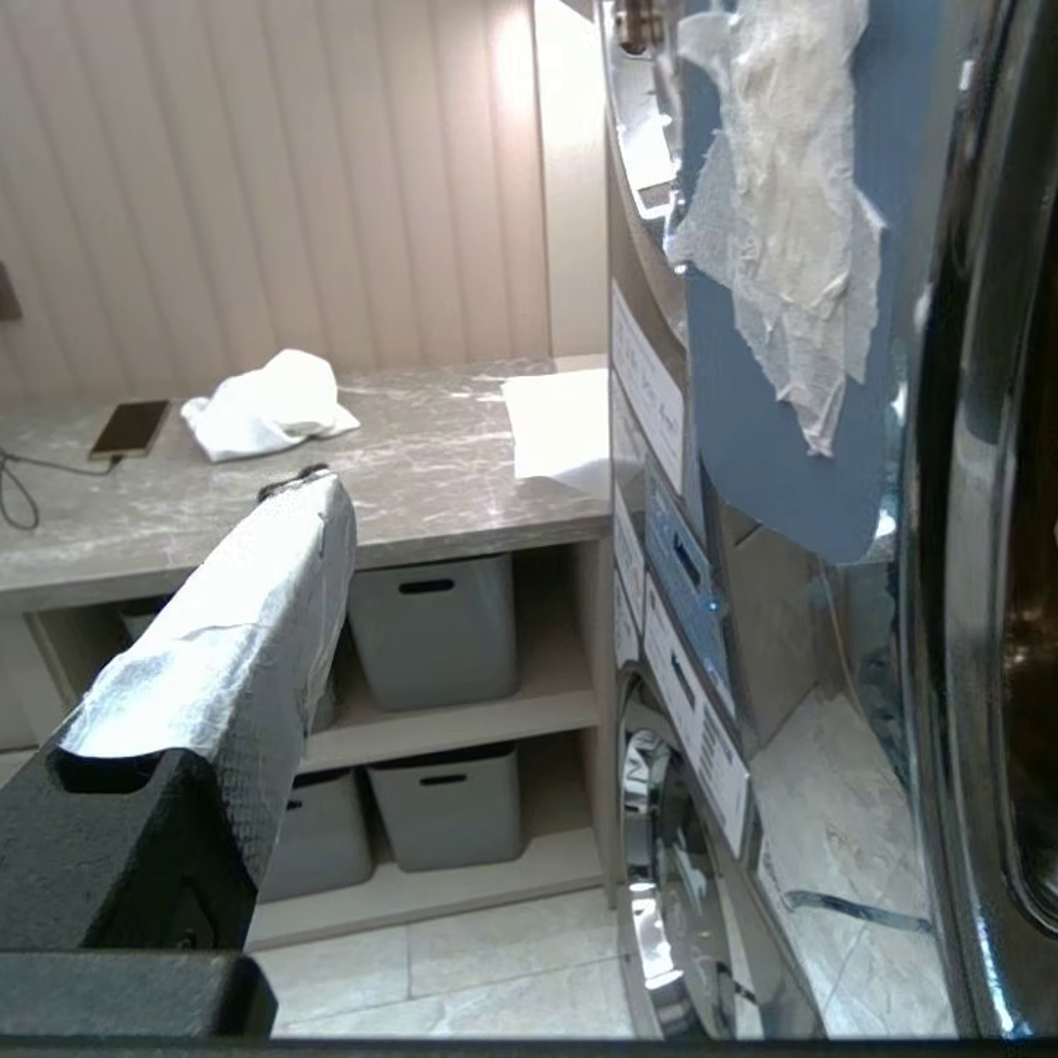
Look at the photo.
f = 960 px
(1) What distance is there between the phone and the marble counter, in meters?
Solution: Roughly 0.25 metres in a straight line.
(2) please estimate depth for the phone
I need it in meters.
Solution: That's 1.44 metres.
(3) Please tell me how long the white crumpled cloth is. I need it in meters.
Solution: My estimate is 0.21 metres.
(4) depth from camera for the white crumpled cloth
I need it in meters.
Solution: Looks like 1.37 metres.
